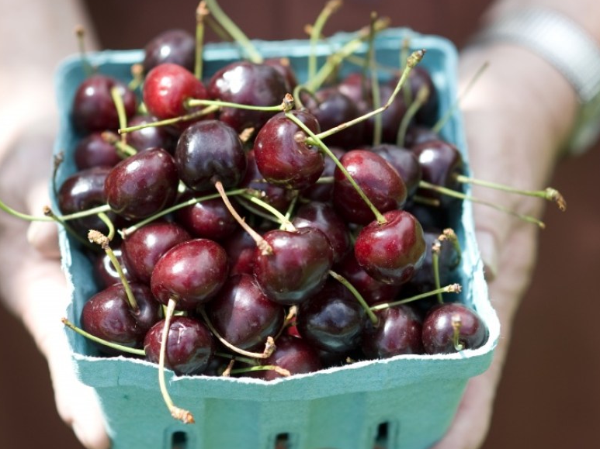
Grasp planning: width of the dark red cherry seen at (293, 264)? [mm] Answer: ~23 mm
